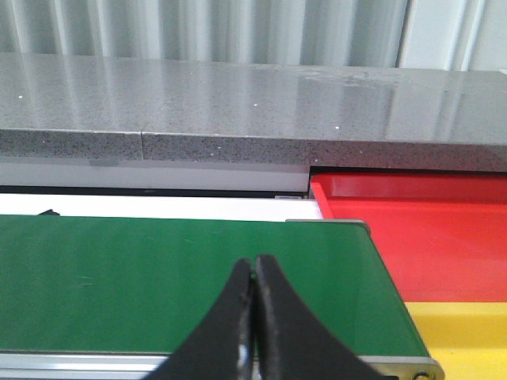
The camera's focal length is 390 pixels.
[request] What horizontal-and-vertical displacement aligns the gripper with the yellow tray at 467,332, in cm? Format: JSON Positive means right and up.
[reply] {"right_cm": 17.0, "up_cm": -15.4}
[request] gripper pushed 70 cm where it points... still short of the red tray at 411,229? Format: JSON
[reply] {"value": false}
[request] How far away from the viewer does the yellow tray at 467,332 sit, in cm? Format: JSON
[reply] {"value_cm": 31.6}
